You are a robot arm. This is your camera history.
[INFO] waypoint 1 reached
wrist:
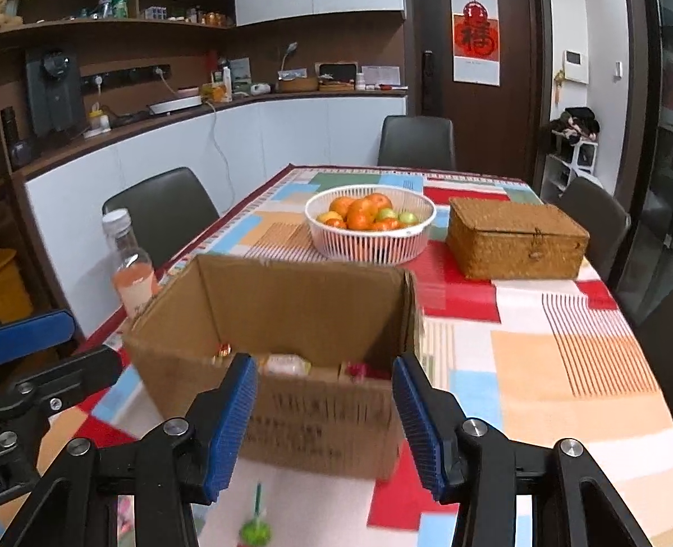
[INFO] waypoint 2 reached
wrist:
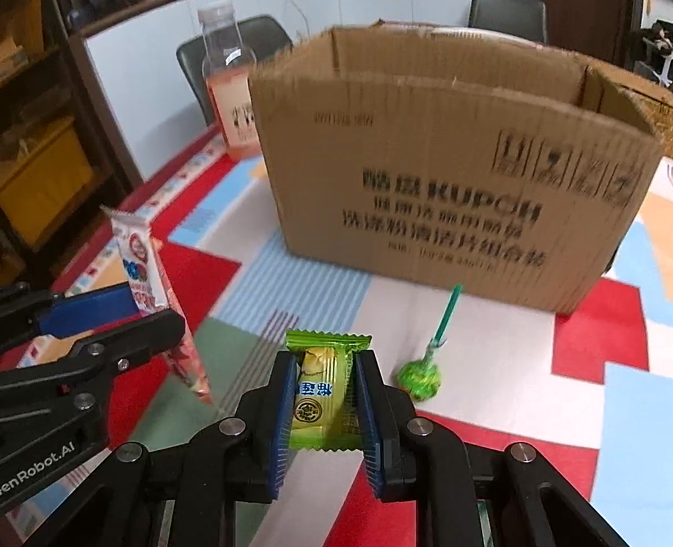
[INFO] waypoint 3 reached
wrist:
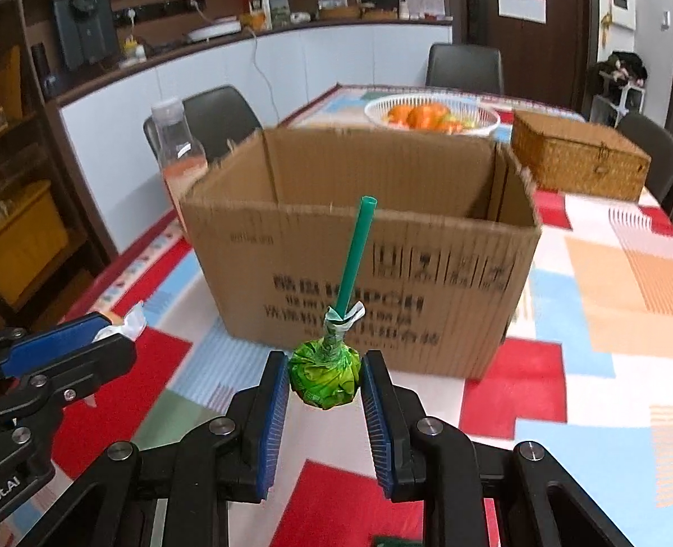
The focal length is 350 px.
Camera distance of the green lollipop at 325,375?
Approx. 11 centimeters.
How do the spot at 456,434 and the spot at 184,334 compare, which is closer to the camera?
The spot at 456,434.
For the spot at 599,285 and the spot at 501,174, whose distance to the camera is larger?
The spot at 599,285.
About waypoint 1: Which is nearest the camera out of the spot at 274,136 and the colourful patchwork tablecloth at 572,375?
The colourful patchwork tablecloth at 572,375.
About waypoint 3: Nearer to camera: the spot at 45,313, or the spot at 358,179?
The spot at 358,179.
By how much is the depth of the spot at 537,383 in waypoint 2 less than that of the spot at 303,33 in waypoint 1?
170 centimeters.
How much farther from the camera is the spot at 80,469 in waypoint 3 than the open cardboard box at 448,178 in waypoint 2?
4 centimeters.
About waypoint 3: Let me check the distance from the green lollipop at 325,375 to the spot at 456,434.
Approx. 5 centimeters.
